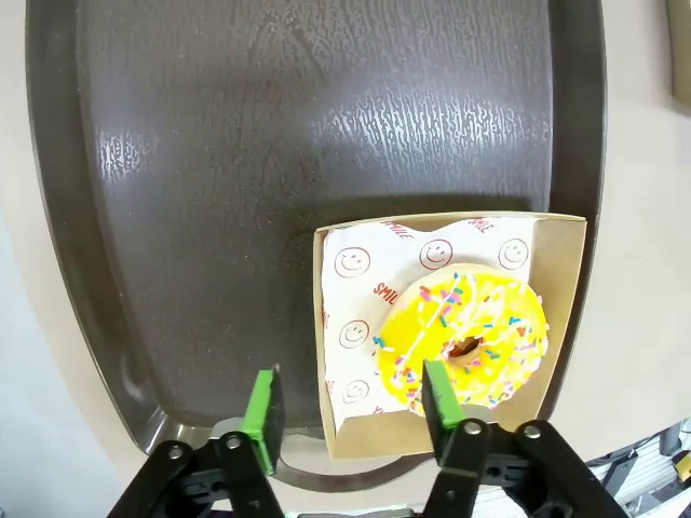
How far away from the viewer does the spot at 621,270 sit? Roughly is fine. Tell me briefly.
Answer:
9 inches, roughly.
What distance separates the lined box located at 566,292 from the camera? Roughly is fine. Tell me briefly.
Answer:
Depth: 7 inches.
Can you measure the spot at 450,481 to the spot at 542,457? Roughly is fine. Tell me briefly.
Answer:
~1 inch
